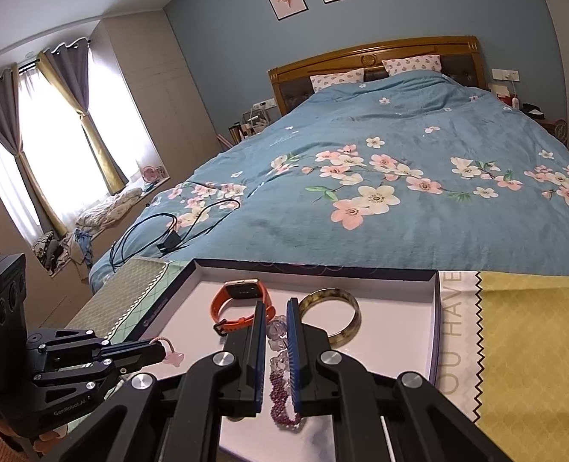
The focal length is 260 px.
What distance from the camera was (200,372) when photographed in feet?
0.220

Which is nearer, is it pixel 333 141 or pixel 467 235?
pixel 467 235

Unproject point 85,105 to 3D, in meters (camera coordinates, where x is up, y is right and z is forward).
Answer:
(1.234, -1.868, 1.754)

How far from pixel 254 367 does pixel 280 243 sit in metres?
0.420

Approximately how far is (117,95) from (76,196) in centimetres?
107.0

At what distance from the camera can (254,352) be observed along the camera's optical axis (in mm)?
83

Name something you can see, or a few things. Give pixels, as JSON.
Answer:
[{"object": "pink charm", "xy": [175, 360]}, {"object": "clear bead bracelet", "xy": [278, 331]}]

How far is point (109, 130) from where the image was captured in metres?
2.052

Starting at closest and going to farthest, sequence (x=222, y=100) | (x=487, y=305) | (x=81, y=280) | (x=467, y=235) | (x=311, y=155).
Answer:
(x=487, y=305) < (x=467, y=235) < (x=311, y=155) < (x=81, y=280) < (x=222, y=100)

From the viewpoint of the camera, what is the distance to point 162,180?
2330 mm

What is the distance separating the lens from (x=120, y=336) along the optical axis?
0.964 feet

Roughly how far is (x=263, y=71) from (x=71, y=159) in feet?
6.558

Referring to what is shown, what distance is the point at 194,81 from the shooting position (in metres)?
2.503

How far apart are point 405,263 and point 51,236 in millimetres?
2359

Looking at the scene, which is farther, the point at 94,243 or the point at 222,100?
the point at 222,100

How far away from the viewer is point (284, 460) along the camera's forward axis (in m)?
0.134

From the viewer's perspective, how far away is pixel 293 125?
1.463m

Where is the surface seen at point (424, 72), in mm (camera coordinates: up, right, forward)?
(1066, 939, 1339)
